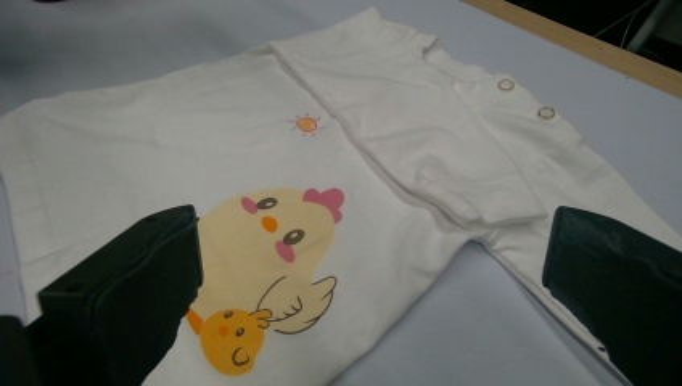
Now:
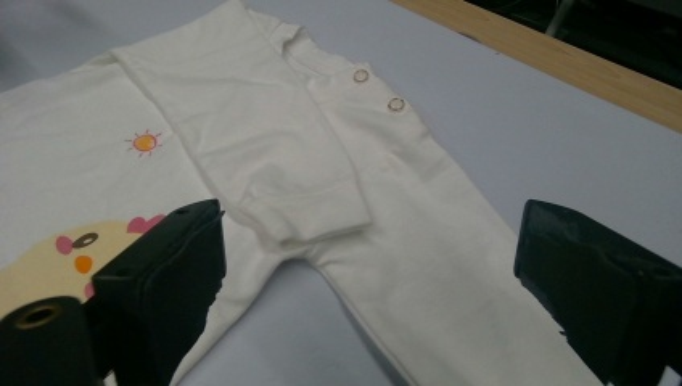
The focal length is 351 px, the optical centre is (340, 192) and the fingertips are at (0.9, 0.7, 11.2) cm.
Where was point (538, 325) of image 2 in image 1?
out of view
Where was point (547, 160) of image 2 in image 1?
out of view
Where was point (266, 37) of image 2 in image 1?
[404, 44]
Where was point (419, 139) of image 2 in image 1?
[576, 145]
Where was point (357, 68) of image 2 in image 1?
[502, 78]
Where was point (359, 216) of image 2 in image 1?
[536, 207]
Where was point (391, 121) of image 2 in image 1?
[543, 127]
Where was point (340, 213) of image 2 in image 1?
[514, 203]
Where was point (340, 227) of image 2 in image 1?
[519, 216]
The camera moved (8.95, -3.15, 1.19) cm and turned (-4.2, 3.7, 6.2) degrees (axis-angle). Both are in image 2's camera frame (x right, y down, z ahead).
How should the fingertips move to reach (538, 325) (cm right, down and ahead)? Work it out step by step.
In image 1: out of view, so can't triangulate
Estimated depth ~ 17.8 cm
Right of the camera ~ 10.2 cm
Down from the camera ~ 6.8 cm
From the fingertips = (right, down, depth) - fingertips = (10.2, 6.8, 17.8) - (0.9, 0.7, 11.2) = (9.3, 6.1, 6.6) cm
Is that point where the fingertips would close? no
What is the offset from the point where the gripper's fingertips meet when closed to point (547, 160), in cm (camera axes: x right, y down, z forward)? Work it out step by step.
In image 1: out of view, so can't triangulate
Estimated depth ~ 24.8 cm
Right of the camera ~ 14.8 cm
Down from the camera ~ -2.3 cm
From the fingertips = (right, down, depth) - fingertips = (14.8, -2.3, 24.8) - (0.9, 0.7, 11.2) = (13.9, -3.0, 13.6) cm
Is that point where the fingertips would close? no
